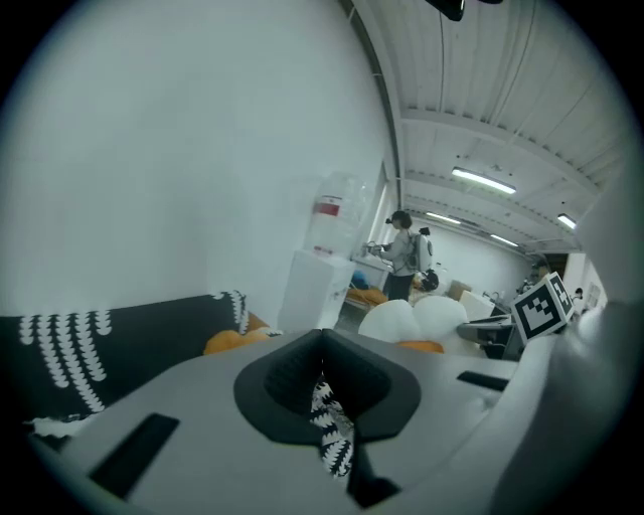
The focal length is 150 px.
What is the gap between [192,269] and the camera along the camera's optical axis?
42.5cm

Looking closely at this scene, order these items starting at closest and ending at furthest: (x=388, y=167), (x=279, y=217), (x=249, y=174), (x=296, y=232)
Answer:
(x=249, y=174) → (x=279, y=217) → (x=296, y=232) → (x=388, y=167)

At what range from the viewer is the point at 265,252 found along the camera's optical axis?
69.9 centimetres

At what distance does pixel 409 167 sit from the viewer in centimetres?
301.2

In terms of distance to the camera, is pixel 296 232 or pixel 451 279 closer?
pixel 296 232

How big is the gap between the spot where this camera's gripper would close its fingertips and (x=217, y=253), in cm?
54.6

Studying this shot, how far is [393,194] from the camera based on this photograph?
4157 mm

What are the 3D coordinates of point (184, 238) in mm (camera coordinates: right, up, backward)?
(-420, 45, -380)

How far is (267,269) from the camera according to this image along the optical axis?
742 mm

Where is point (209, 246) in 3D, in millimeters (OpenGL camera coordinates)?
(-383, 22, -463)

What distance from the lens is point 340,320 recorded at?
5.971 ft

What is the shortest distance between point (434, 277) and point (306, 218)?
5541 mm

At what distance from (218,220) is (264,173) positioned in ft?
0.850

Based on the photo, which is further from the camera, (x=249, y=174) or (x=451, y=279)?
(x=451, y=279)

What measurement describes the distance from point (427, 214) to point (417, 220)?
535 millimetres

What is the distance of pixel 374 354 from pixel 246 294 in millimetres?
720

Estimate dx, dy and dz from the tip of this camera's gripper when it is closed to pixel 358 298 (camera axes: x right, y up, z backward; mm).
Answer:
(344, -359, -1235)

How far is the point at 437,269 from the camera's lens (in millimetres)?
5075

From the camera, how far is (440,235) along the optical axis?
5.031 metres

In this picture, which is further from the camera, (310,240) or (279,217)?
(310,240)

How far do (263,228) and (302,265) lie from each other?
0.316m

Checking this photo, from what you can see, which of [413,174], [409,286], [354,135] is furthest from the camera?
[413,174]

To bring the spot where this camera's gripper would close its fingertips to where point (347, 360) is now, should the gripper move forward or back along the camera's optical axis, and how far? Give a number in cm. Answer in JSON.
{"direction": "back", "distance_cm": 3.3}

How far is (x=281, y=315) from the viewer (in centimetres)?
95.3

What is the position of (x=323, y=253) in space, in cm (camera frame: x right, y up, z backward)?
(1.8, -0.3, -84.6)

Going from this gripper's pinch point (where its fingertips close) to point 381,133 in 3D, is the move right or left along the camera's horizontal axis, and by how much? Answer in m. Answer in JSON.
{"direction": "right", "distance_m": 0.789}

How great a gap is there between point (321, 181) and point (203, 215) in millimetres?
689
